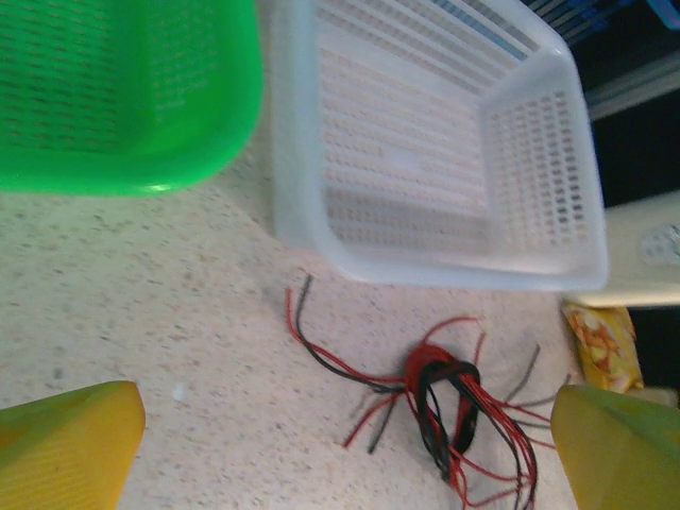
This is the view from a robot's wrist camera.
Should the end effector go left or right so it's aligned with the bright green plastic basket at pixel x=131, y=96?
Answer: left
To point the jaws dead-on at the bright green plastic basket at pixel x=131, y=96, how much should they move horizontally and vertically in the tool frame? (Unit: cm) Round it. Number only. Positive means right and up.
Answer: [-13, 5]
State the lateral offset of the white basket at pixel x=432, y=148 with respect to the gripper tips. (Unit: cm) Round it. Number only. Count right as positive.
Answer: 9
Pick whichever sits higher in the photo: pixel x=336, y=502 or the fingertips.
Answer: the fingertips
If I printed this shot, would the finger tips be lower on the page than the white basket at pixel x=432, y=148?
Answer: yes
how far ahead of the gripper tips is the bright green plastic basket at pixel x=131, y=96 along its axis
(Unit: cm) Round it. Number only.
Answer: 20
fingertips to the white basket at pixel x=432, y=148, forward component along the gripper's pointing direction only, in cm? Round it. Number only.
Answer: 36
